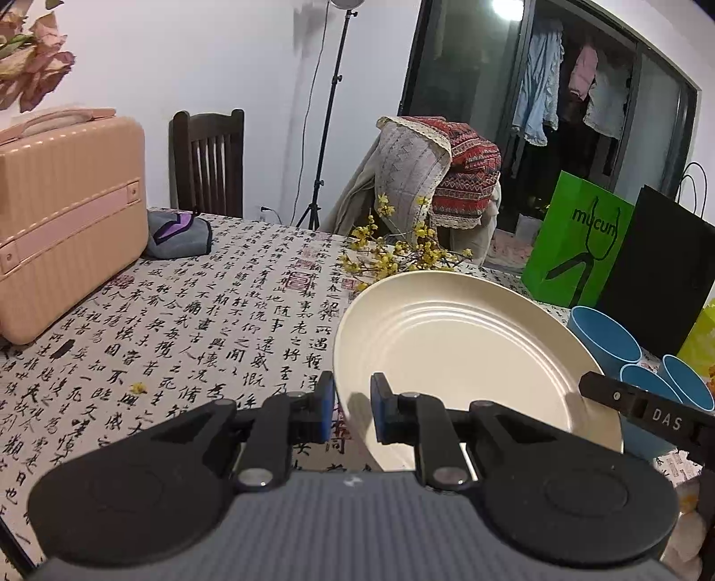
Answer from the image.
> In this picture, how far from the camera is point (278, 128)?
~155.8 centimetres
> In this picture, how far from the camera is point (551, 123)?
~210.4 centimetres
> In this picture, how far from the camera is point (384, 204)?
~63.4 centimetres
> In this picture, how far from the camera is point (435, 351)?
~21.6 centimetres
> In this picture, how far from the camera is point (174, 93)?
~65.6 centimetres
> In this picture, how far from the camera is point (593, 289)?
~62.7 centimetres
